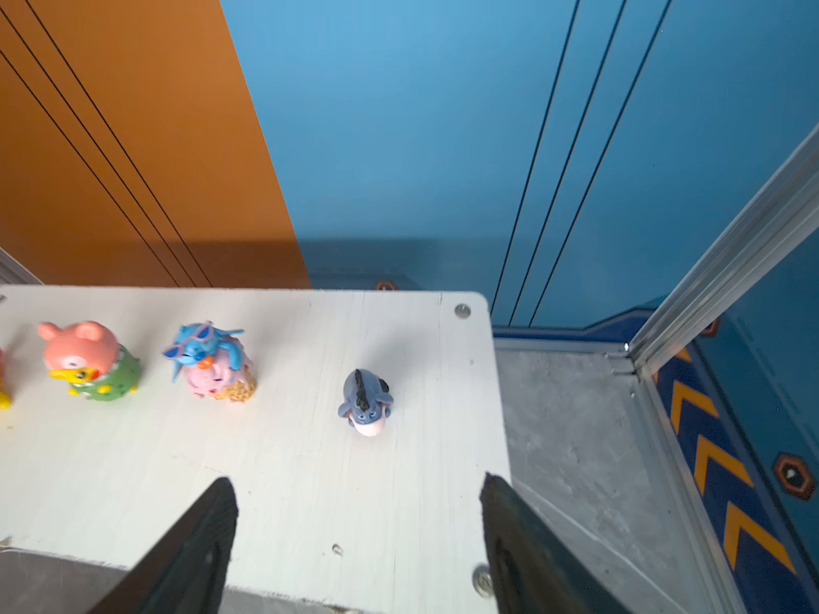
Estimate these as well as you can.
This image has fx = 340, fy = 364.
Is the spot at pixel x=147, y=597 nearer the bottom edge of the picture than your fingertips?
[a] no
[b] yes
[b] yes
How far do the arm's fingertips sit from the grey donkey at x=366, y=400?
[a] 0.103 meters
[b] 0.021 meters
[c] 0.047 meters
[a] 0.103 meters
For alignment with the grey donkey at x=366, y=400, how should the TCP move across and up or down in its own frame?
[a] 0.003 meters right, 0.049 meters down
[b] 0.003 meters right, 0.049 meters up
[a] 0.003 meters right, 0.049 meters down
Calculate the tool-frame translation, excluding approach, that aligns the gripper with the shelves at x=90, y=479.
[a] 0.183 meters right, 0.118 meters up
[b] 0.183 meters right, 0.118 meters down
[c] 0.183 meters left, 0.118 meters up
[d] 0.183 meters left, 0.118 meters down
[d] 0.183 meters left, 0.118 meters down
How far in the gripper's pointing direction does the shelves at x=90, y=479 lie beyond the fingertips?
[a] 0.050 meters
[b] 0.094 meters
[b] 0.094 meters
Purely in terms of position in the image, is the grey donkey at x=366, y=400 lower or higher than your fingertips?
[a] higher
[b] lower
[a] higher
